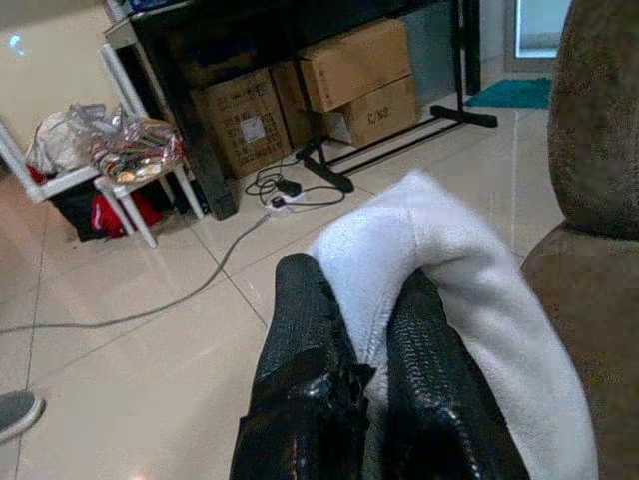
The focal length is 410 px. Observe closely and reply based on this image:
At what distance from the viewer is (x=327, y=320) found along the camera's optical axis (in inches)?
2.55

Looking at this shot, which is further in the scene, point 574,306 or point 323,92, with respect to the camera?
point 323,92

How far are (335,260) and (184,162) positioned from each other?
4.741 feet

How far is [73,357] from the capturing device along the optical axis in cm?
103.3

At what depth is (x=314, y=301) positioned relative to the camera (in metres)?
0.068

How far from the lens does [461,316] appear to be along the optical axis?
0.098 meters

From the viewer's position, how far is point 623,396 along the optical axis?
0.795 feet

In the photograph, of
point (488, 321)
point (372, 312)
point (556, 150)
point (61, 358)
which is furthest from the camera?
point (61, 358)

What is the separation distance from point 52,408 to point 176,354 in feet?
0.955

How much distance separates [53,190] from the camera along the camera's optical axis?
1495 millimetres

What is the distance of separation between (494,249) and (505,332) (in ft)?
0.067

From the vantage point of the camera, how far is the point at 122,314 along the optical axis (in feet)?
3.723

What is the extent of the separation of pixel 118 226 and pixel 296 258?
5.426 feet

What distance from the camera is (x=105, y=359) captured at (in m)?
0.996

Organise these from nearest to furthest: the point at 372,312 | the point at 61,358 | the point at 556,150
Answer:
the point at 372,312 → the point at 556,150 → the point at 61,358

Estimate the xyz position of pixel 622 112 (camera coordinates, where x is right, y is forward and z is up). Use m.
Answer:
(0.232, 0.311, 0.095)

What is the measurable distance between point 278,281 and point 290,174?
1576 millimetres

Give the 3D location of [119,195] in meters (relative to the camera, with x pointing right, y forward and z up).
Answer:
(-0.655, 1.314, 0.134)

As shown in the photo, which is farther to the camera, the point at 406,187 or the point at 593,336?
the point at 593,336

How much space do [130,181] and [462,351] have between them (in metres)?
1.398

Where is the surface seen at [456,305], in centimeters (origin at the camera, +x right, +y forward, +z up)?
(3.2, 9.6, -1.6)

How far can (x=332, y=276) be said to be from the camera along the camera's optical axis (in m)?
0.074

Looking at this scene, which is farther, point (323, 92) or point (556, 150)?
point (323, 92)
